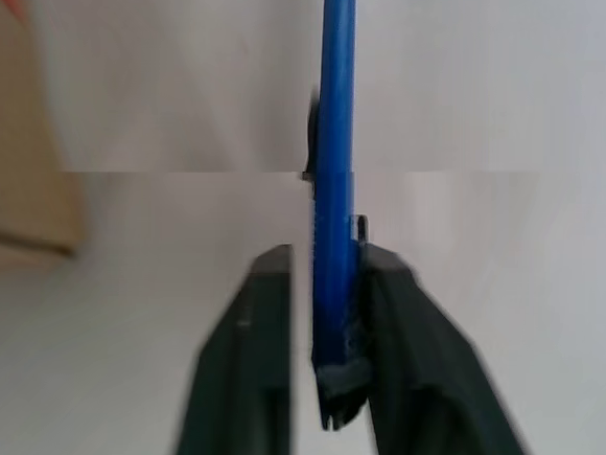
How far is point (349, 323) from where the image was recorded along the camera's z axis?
8.0 cm

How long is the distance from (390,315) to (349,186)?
0.028 metres

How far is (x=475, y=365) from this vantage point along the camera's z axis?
6.5 cm

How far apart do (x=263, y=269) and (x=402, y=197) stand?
50 mm

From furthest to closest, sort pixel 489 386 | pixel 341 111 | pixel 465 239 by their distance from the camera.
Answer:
pixel 465 239, pixel 341 111, pixel 489 386

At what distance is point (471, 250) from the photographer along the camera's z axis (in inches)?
4.52

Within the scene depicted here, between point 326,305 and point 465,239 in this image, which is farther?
point 465,239

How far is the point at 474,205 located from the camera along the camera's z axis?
0.384ft

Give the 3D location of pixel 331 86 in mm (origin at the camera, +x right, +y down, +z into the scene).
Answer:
(6, -30, 87)

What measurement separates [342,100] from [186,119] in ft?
0.168

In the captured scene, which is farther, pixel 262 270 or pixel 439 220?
pixel 439 220

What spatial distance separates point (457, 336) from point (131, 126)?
9.9 centimetres

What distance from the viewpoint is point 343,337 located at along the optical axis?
0.078 meters

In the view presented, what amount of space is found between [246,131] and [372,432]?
0.081 metres

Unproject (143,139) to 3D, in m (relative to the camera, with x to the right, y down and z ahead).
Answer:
(-0.045, -0.025, 0.115)

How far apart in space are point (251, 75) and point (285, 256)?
0.059 m

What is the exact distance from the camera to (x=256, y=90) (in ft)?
0.386

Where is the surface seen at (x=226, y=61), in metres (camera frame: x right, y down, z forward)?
(-0.022, -0.048, 0.119)

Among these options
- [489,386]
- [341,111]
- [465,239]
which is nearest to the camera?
[489,386]

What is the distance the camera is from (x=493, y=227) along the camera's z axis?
116 millimetres

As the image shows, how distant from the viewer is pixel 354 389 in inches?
2.86

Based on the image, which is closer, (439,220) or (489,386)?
(489,386)

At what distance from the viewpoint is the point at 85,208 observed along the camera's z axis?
0.360 ft
